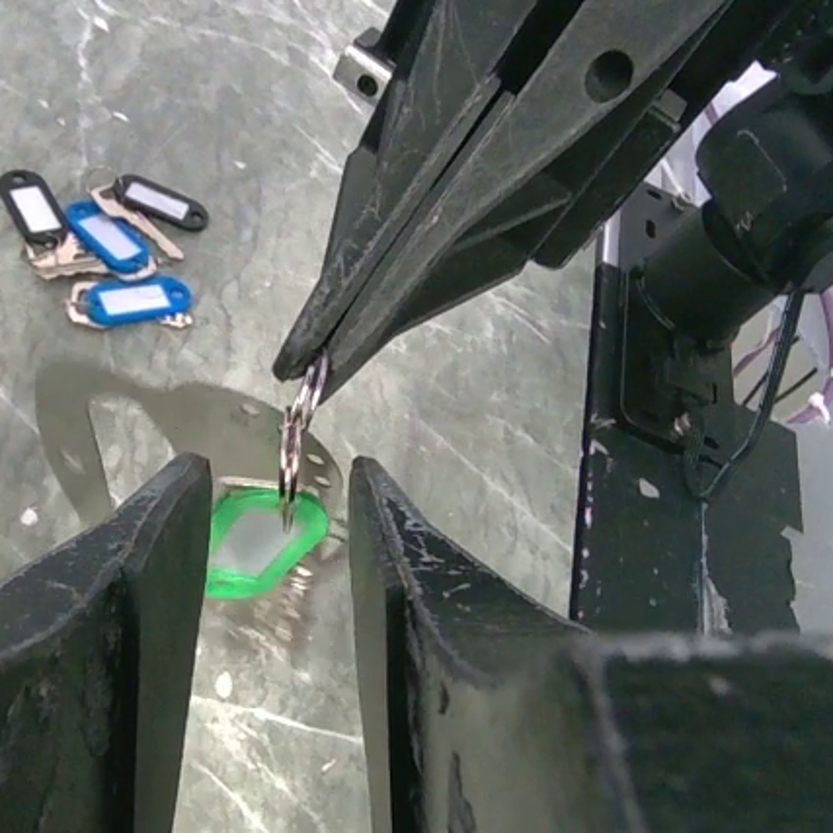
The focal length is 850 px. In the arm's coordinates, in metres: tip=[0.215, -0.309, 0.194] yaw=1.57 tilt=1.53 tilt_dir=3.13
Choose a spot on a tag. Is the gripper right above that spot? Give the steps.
Tag: at (157, 199)
Going straight down, the gripper lands at: (245, 529)
Offset right in the image ≈ -0.025 m
Offset up in the image ≈ 0.235 m
Image right, in the arm's axes = (cos(yaw), sin(yaw)) = (cos(1.57), sin(1.57)) = (0.001, 1.000)
Image up, in the arm's axes = (-sin(yaw), cos(yaw)) = (-1.000, 0.001)
Move = offset right × image right + offset up × image up = -0.025 × (0.001, 1.000) + 0.235 × (-1.000, 0.001) = (-0.235, -0.025) m
Goal = tip + move = (0.215, -0.309) + (-0.235, -0.025) = (-0.020, -0.334) m
Length of the move = √((-0.235)² + (-0.025)²) = 0.236 m
Lined up (within 0.02 m)? 0.236 ≥ 0.02, so no
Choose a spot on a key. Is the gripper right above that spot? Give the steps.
Key: at (104, 194)
Going straight down, the gripper lands at: (245, 529)
Offset right in the image ≈ -0.050 m
Offset up in the image ≈ 0.233 m
Image right, in the arm's axes = (cos(yaw), sin(yaw)) = (cos(1.57), sin(1.57)) = (0.001, 1.000)
Image up, in the arm's axes = (-sin(yaw), cos(yaw)) = (-1.000, 0.001)
Move = offset right × image right + offset up × image up = -0.050 × (0.001, 1.000) + 0.233 × (-1.000, 0.001) = (-0.233, -0.050) m
Goal = tip + move = (0.215, -0.309) + (-0.233, -0.050) = (-0.018, -0.359) m
Length of the move = √((-0.233)² + (-0.050)²) = 0.238 m
Lined up (within 0.02 m)? 0.238 ≥ 0.02, so no
